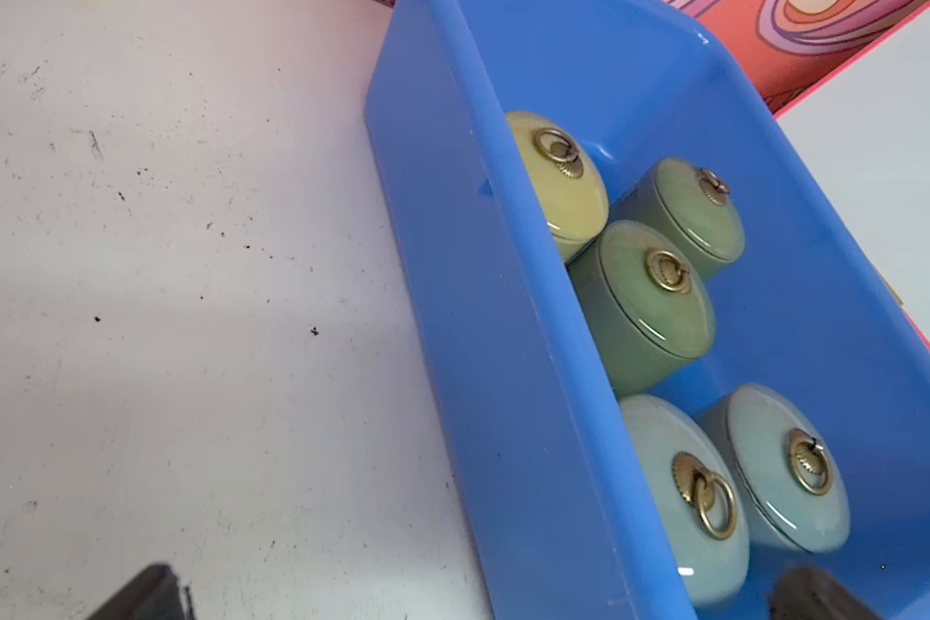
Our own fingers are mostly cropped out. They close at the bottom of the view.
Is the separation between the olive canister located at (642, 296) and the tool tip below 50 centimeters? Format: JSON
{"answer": true}
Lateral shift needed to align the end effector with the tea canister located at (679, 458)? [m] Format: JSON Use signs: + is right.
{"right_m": 0.081}
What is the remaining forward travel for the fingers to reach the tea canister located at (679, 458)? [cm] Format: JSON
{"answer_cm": 12.4}
